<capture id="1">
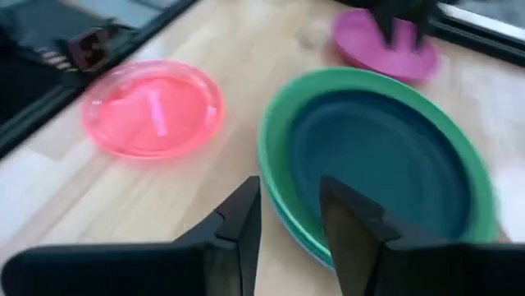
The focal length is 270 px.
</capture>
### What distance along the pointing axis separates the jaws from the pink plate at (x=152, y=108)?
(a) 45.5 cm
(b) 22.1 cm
(b) 22.1 cm

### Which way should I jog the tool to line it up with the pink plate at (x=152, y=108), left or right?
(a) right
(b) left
(b) left

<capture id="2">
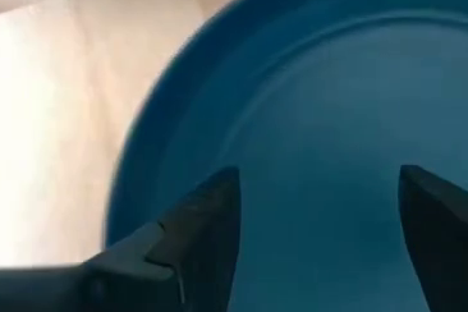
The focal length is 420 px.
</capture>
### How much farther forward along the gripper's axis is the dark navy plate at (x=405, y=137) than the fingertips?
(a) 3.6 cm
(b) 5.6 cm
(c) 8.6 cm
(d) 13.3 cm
(a) 3.6 cm

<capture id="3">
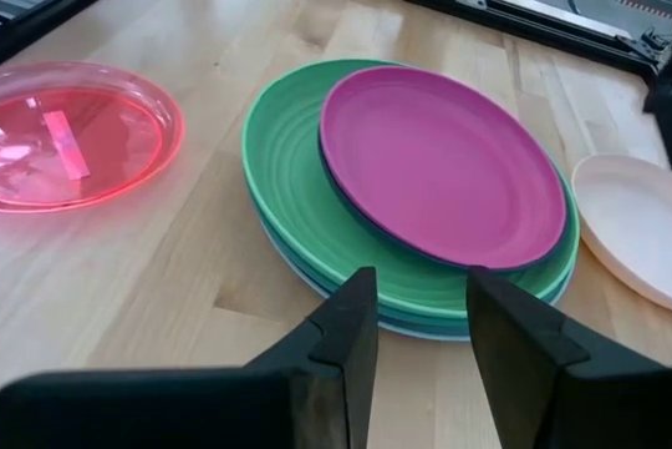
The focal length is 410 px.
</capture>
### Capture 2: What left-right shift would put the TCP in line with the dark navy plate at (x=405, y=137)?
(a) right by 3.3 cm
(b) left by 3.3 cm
(a) right by 3.3 cm

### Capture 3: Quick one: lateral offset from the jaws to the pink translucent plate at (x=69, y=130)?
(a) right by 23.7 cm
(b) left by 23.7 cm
(b) left by 23.7 cm

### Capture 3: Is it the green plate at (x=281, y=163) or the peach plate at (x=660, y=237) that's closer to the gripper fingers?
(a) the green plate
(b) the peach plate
(a) the green plate

